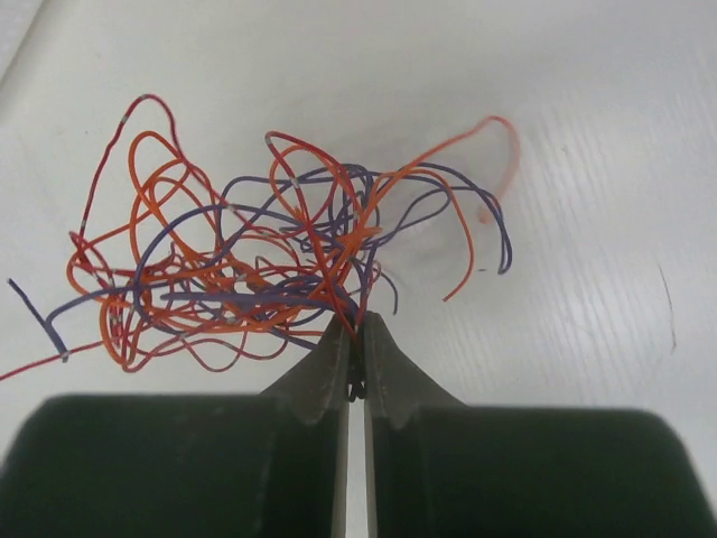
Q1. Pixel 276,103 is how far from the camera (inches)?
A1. Around 11.0 in.

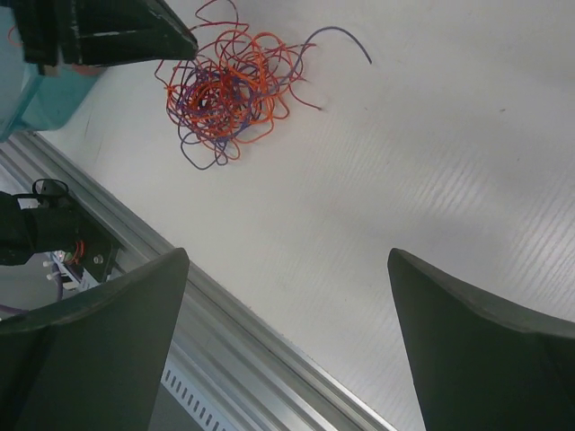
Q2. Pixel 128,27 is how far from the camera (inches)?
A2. Around 8.7 in.

